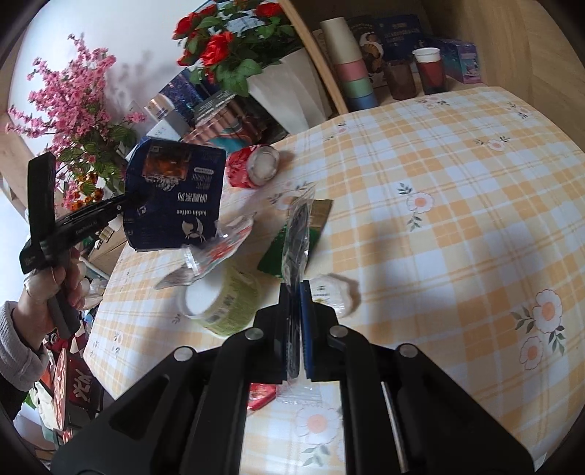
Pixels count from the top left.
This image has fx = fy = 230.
### The spot at pixel [152, 90] vs the spot at pixel [166, 316], which is nearer the lens?
The closer one is the spot at pixel [166, 316].

### What's the camera's distance to the spot at pixel [254, 288]?
It's about 23.8 centimetres away.

### how far the spot at pixel [136, 322] from the spot at pixel [166, 316]
Straight line: 11.4 centimetres.

### Of the two, the spot at pixel [312, 97] and the spot at pixel [380, 417], which is closest to the camera?
The closer one is the spot at pixel [380, 417].

